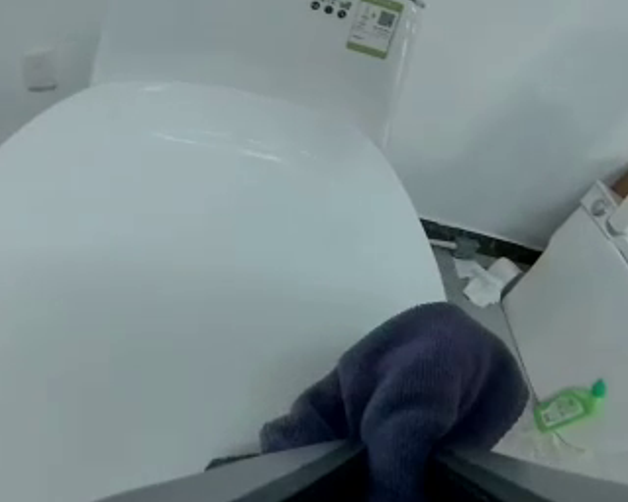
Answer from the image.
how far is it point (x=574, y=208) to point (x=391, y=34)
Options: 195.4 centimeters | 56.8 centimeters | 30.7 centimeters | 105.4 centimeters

105.4 centimeters

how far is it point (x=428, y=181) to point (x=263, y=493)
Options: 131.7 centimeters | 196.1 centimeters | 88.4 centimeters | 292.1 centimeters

88.4 centimeters

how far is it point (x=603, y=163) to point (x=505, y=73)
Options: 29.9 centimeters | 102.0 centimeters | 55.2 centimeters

55.2 centimeters

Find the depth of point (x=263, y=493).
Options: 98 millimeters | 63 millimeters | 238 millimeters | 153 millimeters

63 millimeters

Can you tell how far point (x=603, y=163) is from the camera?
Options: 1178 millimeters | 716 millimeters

716 millimeters

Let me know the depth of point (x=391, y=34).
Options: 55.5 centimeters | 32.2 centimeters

32.2 centimeters

